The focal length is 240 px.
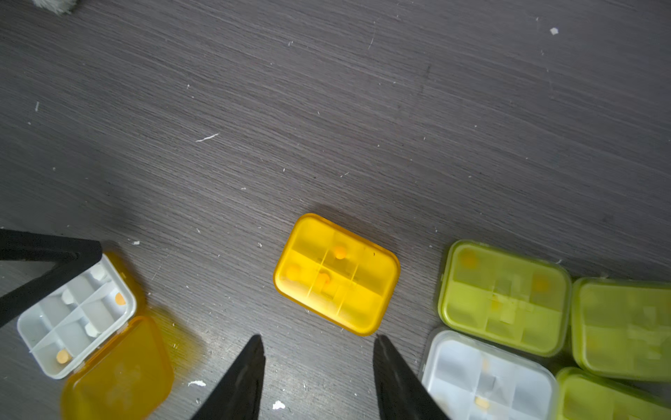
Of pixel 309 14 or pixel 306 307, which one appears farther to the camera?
pixel 309 14

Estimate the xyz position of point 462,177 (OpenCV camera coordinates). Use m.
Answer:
(0.126, -0.029, 0.217)

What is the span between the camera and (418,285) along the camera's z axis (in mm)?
210

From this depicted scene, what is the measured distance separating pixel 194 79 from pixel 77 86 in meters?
0.129

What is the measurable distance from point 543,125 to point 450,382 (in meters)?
0.229

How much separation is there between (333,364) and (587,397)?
0.189m

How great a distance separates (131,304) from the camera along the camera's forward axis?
0.679 feet

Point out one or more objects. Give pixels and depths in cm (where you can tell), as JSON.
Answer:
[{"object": "clear pillbox", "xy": [486, 378]}, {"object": "closed amber pillbox", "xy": [336, 272], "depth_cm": 19.6}]

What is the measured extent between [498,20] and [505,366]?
0.969 feet

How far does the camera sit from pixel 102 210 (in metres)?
0.233

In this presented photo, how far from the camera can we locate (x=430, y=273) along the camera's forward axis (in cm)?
21.1

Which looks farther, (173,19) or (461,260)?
(173,19)

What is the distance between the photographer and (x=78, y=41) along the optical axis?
25.7cm

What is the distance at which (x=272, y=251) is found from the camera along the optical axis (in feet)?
0.725

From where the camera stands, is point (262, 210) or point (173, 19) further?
point (173, 19)

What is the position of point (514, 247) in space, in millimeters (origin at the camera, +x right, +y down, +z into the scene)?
(167, 30, 208)

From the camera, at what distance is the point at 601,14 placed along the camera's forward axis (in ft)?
0.749

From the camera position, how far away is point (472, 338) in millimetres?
195
